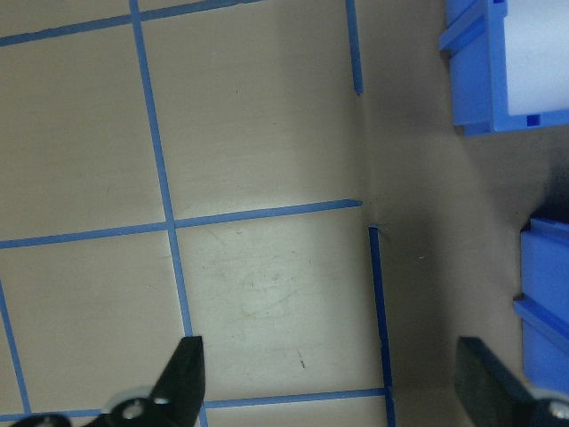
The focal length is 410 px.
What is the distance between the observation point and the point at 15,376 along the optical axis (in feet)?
1.796

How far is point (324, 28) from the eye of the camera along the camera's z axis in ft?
1.481

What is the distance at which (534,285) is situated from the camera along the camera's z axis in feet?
1.462

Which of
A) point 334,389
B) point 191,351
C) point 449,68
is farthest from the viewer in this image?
point 334,389

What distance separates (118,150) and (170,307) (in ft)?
0.660

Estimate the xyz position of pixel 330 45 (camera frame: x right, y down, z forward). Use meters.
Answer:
(0.046, -0.185, 0.453)

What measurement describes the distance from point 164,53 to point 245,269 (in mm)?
267

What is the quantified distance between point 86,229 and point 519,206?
512 mm

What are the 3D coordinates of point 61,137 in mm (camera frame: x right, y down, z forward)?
(-272, -92, 494)

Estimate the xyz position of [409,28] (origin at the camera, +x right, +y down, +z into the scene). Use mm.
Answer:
(131, -201, 444)

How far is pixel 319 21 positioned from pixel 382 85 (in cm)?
9.8

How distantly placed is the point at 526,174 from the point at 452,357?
0.751 feet

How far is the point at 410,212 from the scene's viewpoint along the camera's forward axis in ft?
1.550

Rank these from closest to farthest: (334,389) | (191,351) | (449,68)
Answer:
(191,351)
(449,68)
(334,389)

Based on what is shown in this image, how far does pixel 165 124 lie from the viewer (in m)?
0.481

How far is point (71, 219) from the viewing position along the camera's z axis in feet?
1.667

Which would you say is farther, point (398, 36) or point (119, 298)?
point (119, 298)

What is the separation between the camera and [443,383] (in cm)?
50.0

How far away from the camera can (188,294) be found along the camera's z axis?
510 millimetres

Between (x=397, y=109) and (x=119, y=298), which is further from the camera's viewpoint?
(x=119, y=298)

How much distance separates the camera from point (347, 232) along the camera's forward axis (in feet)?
1.582

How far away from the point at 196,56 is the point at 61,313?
365mm

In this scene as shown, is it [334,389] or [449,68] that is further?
[334,389]
